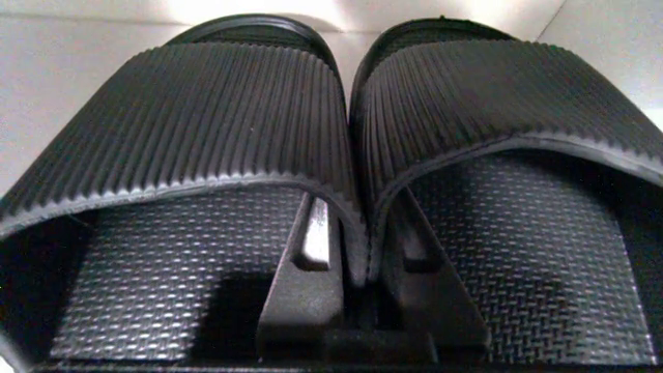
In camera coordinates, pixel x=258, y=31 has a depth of 15.0 cm.
